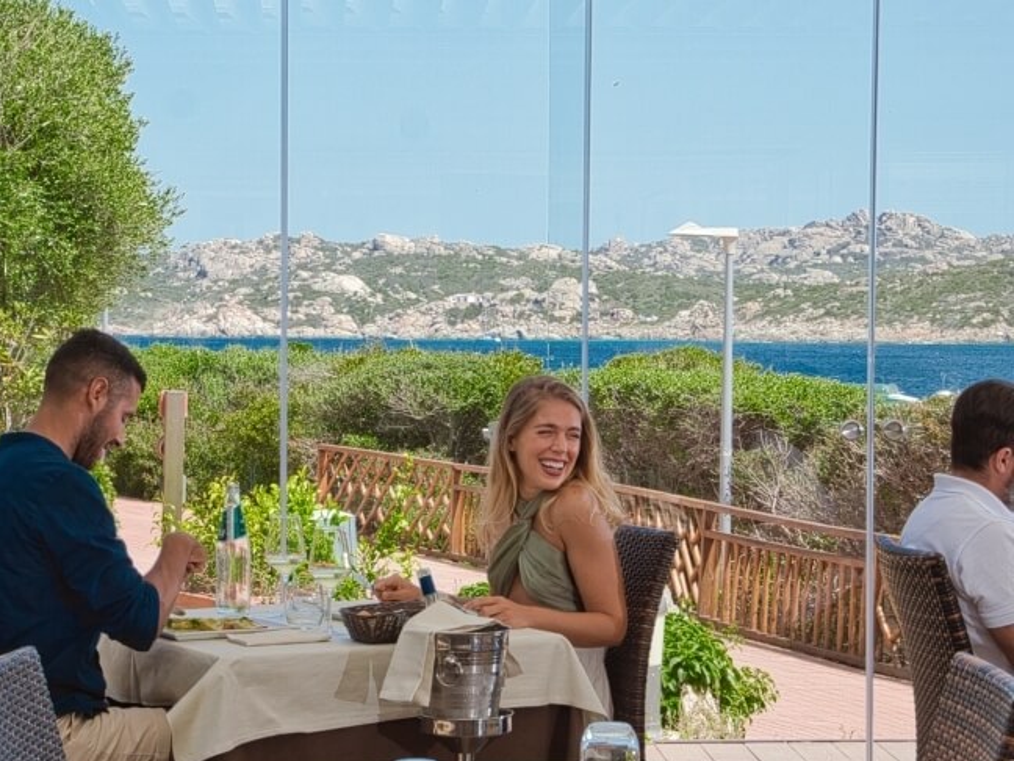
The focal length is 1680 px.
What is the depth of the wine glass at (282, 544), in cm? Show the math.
Endpoints: (289, 513), (282, 586)
Physical size: about 18.6 cm
Size in the image = sqrt((289 - 282)^2 + (586 - 513)^2) = 73 px
Depth = focal length * physical size / size in the image = 1680 * 18.6 / 73 = 428.1 cm
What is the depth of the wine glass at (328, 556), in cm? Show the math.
Endpoints: (333, 509), (330, 591)
Physical size: about 20.3 cm
Size in the image = sqrt((333 - 330)^2 + (591 - 509)^2) = 82 px
Depth = focal length * physical size / size in the image = 1680 * 20.3 / 82 = 415.9 cm
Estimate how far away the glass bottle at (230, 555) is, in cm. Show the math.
Endpoints: (232, 481), (235, 611)
Physical size: about 33.1 cm
Size in the image = sqrt((235 - 232)^2 + (611 - 481)^2) = 130 px
Depth = focal length * physical size / size in the image = 1680 * 33.1 / 130 = 427.8 cm
